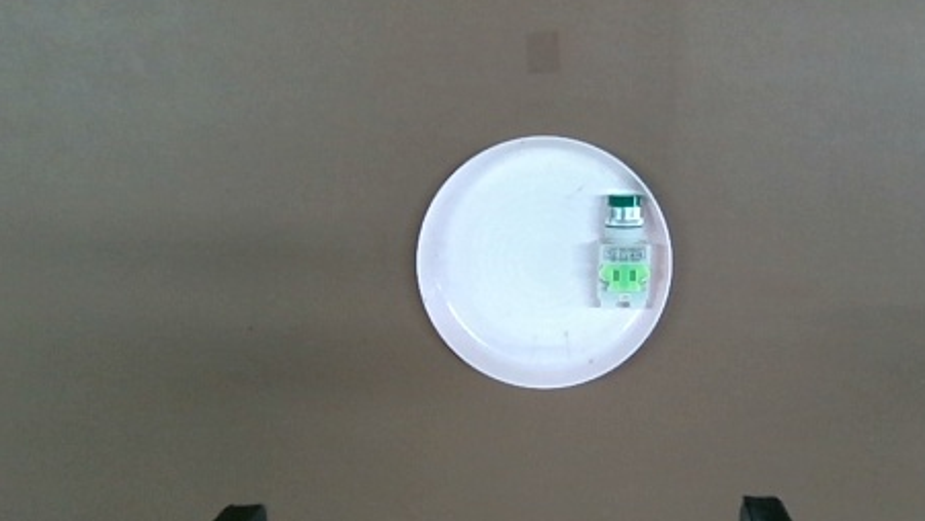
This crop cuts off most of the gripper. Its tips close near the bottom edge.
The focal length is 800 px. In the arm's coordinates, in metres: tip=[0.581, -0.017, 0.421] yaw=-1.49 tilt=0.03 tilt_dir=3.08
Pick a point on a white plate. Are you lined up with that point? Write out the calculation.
White plate: pixel (515, 222)
Spot straight below the gripper: (549, 235)
Gap right in the image ≈ -0.025 m
Gap up in the image ≈ 0.010 m
Image right, in the arm's axes = (cos(yaw), sin(yaw)) = (cos(-1.49), sin(-1.49)) = (0.081, -0.997)
Image up, in the arm's axes = (-sin(yaw), cos(yaw)) = (0.997, 0.081)
Move = gap right × image right + gap up × image up = -0.025 × (0.081, -0.997) + 0.010 × (0.997, 0.081) = (0.008, 0.026) m
Goal = tip + move = (0.581, -0.017) + (0.008, 0.026) = (0.589, 0.009) m
Length of the move = √(0.008² + 0.026²) = 0.027 m
Lined up (within 0.02 m)? 0.027 ≥ 0.02, so no
